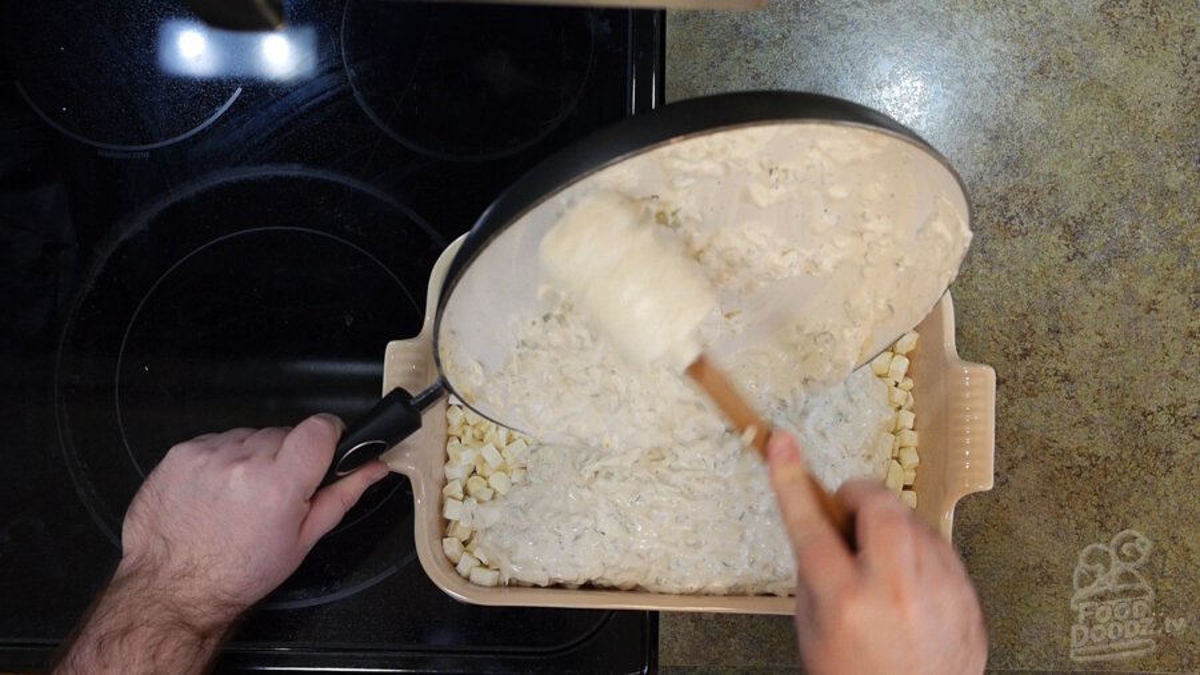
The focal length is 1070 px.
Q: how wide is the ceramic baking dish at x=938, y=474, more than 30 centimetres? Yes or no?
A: yes
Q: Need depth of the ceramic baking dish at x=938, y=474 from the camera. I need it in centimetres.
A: about 71.3 centimetres
